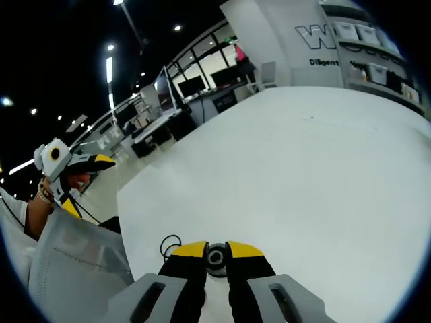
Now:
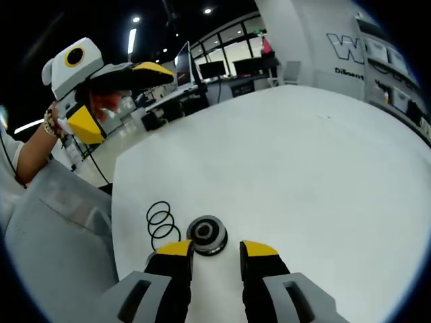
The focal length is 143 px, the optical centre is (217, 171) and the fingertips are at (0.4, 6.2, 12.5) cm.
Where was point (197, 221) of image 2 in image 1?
[209, 249]
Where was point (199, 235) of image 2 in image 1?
[211, 262]
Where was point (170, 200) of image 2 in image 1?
[179, 231]
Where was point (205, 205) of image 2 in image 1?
[211, 228]
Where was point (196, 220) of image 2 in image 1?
[207, 248]
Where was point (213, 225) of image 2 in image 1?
[222, 251]
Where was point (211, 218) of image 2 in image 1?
[221, 245]
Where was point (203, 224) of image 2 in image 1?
[214, 252]
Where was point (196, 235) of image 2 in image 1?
[209, 262]
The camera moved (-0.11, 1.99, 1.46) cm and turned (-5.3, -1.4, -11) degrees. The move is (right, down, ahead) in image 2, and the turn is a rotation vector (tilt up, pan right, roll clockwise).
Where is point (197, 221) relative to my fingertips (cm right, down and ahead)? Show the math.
Match in image 1: (209, 249)
Lens distortion: too large to triangulate
Depth by eye ≈ 14.7 cm
Right of the camera ≈ -2.1 cm
Down from the camera ≈ 5.5 cm
Offset = (right, down, depth) - fingertips = (-2.1, 5.5, 14.7) - (0.4, 6.2, 12.5) = (-2.5, -0.7, 2.2) cm
If I closed now, would that point be between the fingertips? no
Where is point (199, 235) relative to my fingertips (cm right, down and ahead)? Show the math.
Match in image 1: (211, 262)
Lens distortion: too large to triangulate
Depth by eye ≈ 13.2 cm
Right of the camera ≈ -1.8 cm
Down from the camera ≈ 6.5 cm
Offset = (right, down, depth) - fingertips = (-1.8, 6.5, 13.2) - (0.4, 6.2, 12.5) = (-2.2, 0.3, 0.7) cm
If I closed now, would that point be between the fingertips? maybe
